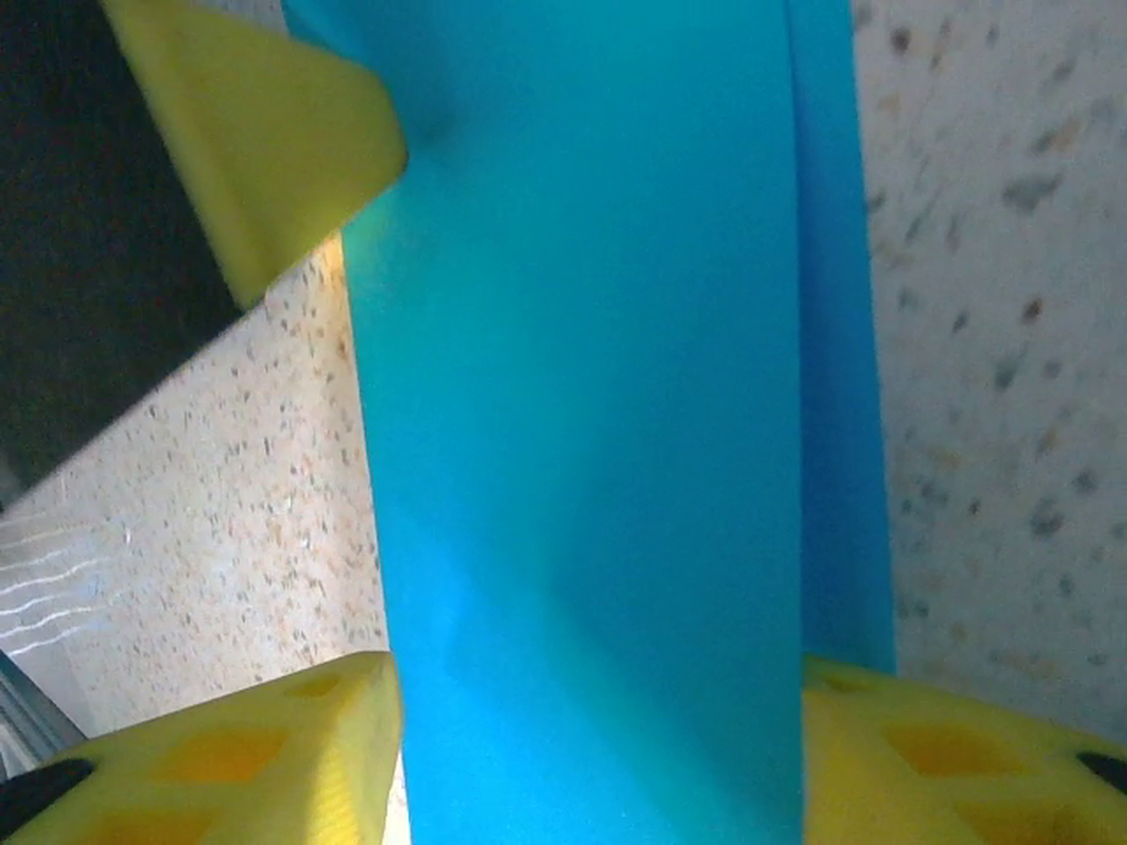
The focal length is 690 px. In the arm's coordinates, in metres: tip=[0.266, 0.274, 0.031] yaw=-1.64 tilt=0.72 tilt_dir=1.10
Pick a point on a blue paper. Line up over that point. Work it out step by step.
Blue paper: at (573, 280)
Going straight down, the gripper lands at: (659, 626)
Offset right in the picture ≈ -0.015 m
Offset up in the picture ≈ 0.054 m
Picture right, in the arm's axes = (cos(yaw), sin(yaw)) = (cos(-1.64), sin(-1.64)) = (-0.069, -0.998)
Picture up, in the arm's axes = (-sin(yaw), cos(yaw)) = (0.998, -0.069)
Move = offset right × picture right + offset up × picture up = -0.015 × (-0.069, -0.998) + 0.054 × (0.998, -0.069) = (0.055, 0.011) m
Goal = tip + move = (0.266, 0.274) + (0.055, 0.011) = (0.321, 0.285) m
Distance to move = √(0.055² + 0.011²) = 0.056 m
Already lined up (within 0.02 m)? 0.056 ≥ 0.02, so no
